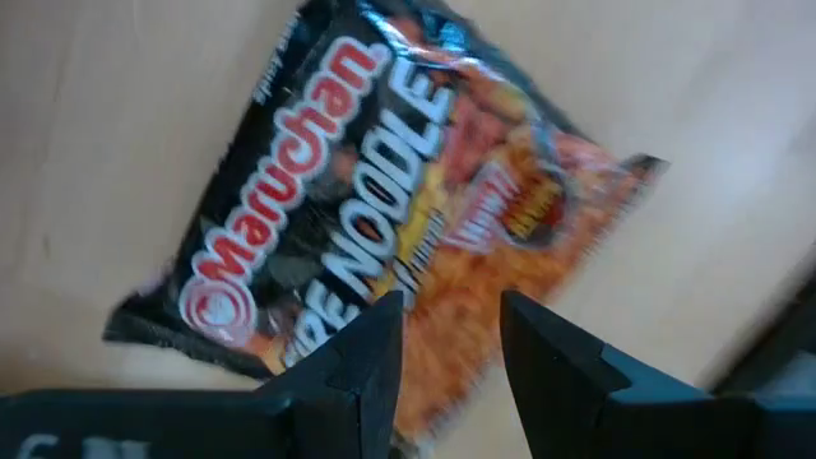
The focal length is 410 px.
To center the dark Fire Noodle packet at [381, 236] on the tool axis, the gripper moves 0.019 meters to the left and 0.011 meters up.
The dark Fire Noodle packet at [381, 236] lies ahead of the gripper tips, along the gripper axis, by 0.022 meters.
